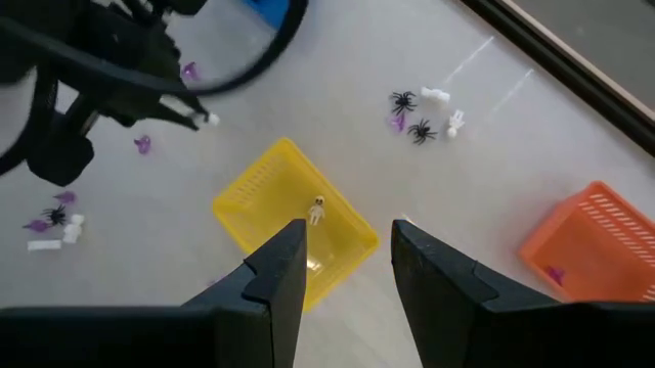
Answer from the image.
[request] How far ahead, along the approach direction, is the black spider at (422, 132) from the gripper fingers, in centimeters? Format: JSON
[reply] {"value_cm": 30}
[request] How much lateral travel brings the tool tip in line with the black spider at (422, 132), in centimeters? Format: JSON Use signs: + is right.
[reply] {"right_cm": 11}
